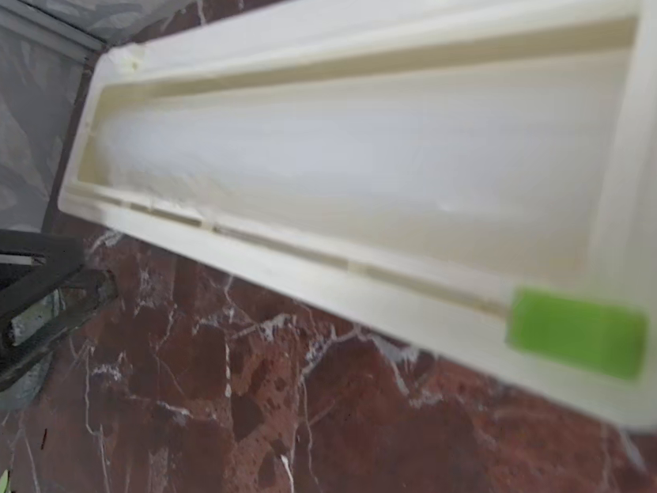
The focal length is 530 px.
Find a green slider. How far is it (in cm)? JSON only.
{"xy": [584, 334], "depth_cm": 8.5}
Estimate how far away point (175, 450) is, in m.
0.318
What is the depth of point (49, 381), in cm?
48.3
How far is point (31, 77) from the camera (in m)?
0.624
